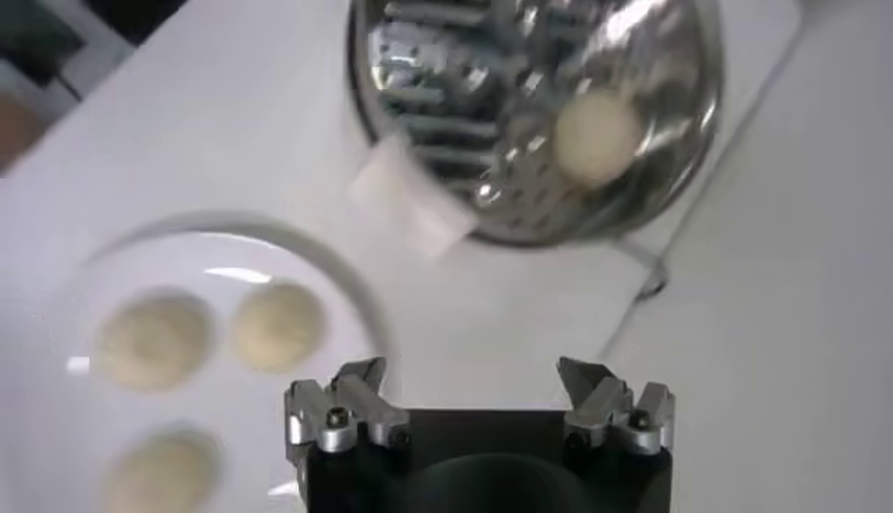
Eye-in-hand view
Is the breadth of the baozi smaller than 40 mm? No
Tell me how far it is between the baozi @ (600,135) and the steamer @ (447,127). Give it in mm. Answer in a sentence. My estimate is 124 mm.
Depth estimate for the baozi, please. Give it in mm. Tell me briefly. Roughly 372 mm.
